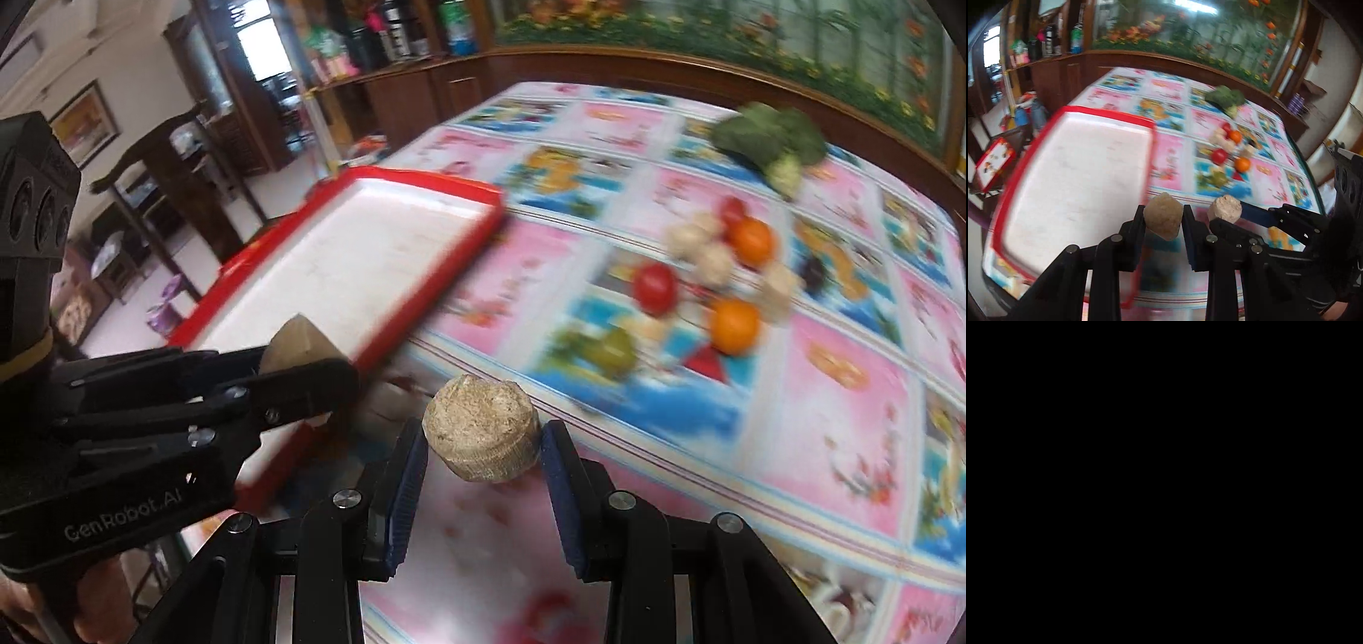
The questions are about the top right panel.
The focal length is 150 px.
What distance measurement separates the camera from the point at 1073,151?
8.72 inches

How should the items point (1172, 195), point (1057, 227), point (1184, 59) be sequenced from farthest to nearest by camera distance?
point (1184, 59)
point (1172, 195)
point (1057, 227)

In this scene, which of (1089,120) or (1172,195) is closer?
(1172,195)

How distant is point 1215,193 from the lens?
0.239m

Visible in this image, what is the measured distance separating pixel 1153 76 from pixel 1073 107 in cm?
34.8

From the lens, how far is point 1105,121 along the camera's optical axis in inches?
10.84

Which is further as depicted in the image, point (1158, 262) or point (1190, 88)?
point (1190, 88)

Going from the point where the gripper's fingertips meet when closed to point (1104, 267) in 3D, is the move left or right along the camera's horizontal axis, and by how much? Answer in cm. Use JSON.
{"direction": "left", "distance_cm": 2.6}

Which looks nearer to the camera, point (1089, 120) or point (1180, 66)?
point (1089, 120)

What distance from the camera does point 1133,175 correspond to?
225 millimetres

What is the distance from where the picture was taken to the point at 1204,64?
1020mm

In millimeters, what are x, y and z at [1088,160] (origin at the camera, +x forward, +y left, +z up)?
(219, 118, 14)

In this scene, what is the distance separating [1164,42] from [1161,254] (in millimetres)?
1376

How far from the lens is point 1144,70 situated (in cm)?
49.6

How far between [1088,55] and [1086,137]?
4.018 feet

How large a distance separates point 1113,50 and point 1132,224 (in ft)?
4.512

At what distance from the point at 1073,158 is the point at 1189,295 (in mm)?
258

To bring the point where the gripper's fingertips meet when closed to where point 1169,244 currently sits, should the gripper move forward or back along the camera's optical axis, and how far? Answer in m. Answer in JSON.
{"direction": "forward", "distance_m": 0.045}

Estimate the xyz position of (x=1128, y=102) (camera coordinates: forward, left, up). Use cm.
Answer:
(35.7, 9.1, 17.5)

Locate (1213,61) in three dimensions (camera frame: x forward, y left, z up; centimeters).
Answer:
(98.8, -42.3, 92.1)

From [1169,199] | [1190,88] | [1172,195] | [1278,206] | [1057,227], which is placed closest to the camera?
[1169,199]

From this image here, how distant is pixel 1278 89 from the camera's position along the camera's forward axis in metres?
1.001

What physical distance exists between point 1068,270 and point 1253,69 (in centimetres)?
160.2

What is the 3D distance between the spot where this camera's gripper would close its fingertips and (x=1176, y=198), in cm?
9.2

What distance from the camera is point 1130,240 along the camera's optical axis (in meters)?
0.079

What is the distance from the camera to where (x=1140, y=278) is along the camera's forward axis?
142 millimetres

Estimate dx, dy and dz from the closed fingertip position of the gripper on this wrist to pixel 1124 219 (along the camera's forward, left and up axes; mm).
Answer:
(51, 49, -27)
